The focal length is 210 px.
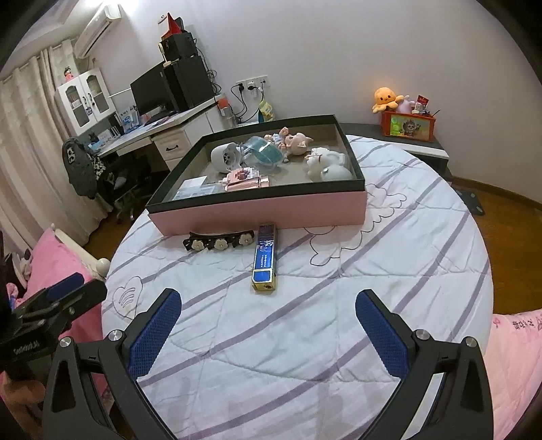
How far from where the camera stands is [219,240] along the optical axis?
0.236 m

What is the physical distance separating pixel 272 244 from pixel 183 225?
129 millimetres

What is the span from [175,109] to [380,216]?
1.413m

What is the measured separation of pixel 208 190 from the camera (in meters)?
0.272

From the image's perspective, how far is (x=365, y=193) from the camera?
0.622 feet

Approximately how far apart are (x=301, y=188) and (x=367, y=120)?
1292 millimetres

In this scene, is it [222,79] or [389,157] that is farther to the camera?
[222,79]

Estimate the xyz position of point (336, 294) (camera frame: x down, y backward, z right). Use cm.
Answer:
(5.5, -17.1, 6.1)

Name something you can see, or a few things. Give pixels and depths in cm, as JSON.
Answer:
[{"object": "blue case", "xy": [265, 261], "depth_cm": 20.1}, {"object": "teal dome", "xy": [266, 152], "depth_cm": 29.9}, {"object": "pig doll", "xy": [295, 142], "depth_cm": 32.0}, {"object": "clip", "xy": [219, 240], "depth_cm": 23.6}, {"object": "box", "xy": [257, 210], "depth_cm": 22.6}, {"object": "white cup", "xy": [225, 156], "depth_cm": 33.2}]

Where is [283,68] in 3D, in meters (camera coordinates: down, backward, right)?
(-1.046, -1.026, 0.105)

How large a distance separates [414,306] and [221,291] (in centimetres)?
18.3

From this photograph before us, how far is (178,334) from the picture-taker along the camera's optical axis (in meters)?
0.174

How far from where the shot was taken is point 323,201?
0.671 ft

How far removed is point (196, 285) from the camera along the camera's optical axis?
0.212 meters

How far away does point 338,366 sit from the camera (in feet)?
0.417

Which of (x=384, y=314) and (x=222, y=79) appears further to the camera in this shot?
(x=222, y=79)

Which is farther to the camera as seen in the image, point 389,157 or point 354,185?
point 389,157

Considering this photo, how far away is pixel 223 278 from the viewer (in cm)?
21.1
